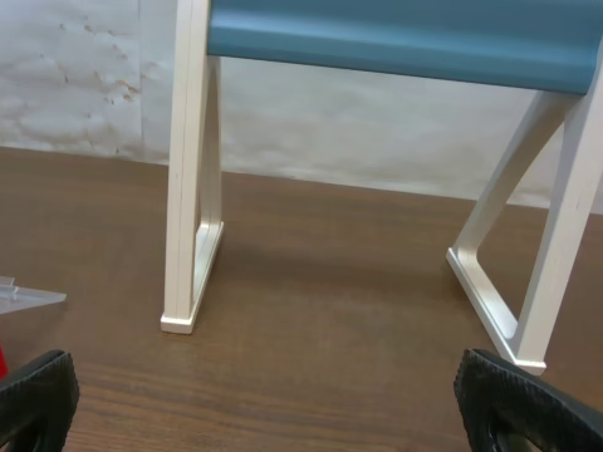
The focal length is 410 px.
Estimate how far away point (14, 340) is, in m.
0.319
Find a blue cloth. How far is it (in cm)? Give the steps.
Location: (510, 43)
Edge pixels: (209, 47), (598, 47)
Size in pixels = 598 − 209 = 389 px
True size ≈ 25.8 cm
Depth = focal length × true size ÷ size in pixels = 410 × 25.8 ÷ 389 = 27.2 cm
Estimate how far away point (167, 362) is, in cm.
31.5
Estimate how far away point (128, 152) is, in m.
0.629
